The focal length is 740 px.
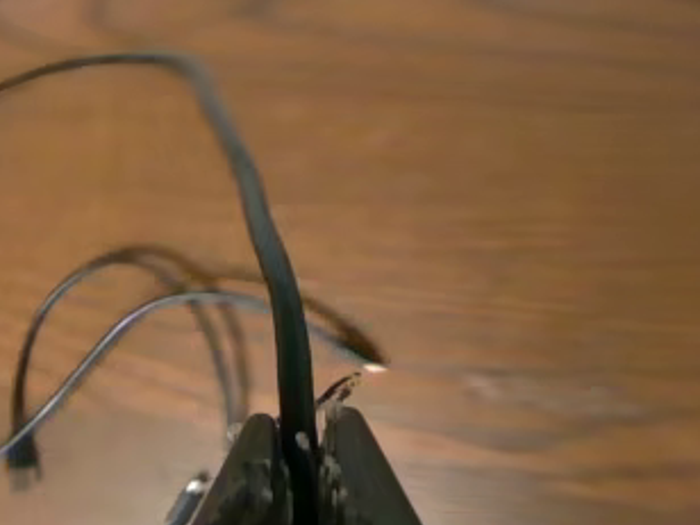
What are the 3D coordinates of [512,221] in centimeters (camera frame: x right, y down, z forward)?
(8.6, -2.2, 40.1)

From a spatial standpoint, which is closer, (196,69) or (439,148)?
(439,148)

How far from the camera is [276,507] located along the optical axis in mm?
71

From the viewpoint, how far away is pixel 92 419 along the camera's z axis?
43.7 centimetres

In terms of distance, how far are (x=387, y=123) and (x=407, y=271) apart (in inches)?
3.35

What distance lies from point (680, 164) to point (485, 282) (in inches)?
4.56

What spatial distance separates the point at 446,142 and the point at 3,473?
0.332m

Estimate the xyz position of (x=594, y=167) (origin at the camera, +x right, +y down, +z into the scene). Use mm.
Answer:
(128, -51, 396)

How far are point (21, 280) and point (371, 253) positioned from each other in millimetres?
225

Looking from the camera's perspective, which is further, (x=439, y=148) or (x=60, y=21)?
(x=60, y=21)

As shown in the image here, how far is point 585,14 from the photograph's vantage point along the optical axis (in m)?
0.404

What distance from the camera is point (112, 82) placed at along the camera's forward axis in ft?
1.502

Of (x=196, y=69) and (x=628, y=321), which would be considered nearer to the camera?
(x=628, y=321)

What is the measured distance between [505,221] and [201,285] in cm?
17.7

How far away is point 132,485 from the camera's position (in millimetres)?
428

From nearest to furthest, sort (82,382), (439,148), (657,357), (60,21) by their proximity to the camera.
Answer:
1. (657,357)
2. (439,148)
3. (82,382)
4. (60,21)

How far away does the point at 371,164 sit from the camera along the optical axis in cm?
41.9

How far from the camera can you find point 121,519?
1.403 ft

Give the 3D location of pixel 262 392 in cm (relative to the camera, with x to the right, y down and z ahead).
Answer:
(-5.0, 7.2, 41.9)

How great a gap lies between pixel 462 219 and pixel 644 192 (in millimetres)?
93

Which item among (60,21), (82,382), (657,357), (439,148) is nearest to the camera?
(657,357)

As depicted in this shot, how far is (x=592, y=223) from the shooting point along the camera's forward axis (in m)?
0.393

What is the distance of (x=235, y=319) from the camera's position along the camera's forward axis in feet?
1.398
